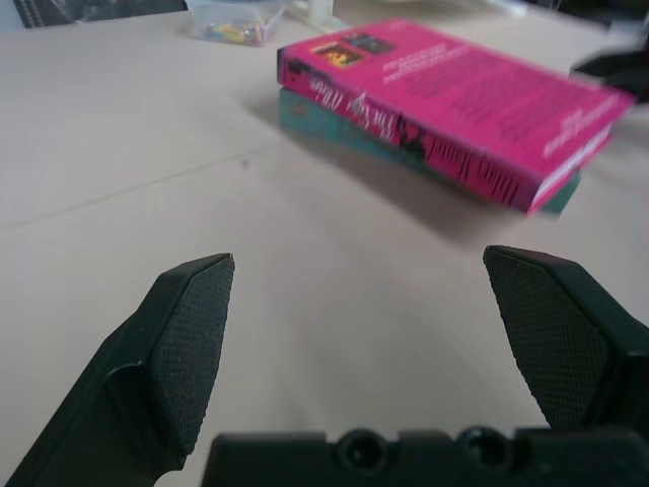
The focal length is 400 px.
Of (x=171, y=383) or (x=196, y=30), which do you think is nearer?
(x=171, y=383)

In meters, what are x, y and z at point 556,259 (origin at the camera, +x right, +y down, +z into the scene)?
(0.047, 0.003, 0.081)

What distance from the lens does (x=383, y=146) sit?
1.033 ft

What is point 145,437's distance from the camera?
65mm

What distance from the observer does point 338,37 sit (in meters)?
0.352

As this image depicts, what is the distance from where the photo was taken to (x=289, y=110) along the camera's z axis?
1.128ft

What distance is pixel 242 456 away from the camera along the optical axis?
0.049m

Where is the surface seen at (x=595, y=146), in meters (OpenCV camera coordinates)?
(0.181, -0.066, 0.264)

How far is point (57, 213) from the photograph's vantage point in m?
0.248

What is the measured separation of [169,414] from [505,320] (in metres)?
0.075

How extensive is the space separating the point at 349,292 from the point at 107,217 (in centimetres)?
15.8

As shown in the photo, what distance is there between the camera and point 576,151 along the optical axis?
0.236 meters

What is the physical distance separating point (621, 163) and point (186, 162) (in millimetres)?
366

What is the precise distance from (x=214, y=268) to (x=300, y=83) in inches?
10.73

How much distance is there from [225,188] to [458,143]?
156 mm

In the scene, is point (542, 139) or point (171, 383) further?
point (542, 139)

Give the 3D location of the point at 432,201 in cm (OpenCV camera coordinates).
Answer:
(7.7, -3.1, 28.7)

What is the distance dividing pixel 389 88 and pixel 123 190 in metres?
0.198

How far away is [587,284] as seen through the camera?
0.072 m

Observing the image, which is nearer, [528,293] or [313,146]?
[528,293]

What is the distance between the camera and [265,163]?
30.4 centimetres

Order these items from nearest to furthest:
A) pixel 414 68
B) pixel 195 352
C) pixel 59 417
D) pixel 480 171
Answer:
1. pixel 59 417
2. pixel 195 352
3. pixel 480 171
4. pixel 414 68

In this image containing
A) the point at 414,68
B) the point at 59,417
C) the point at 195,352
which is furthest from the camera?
the point at 414,68
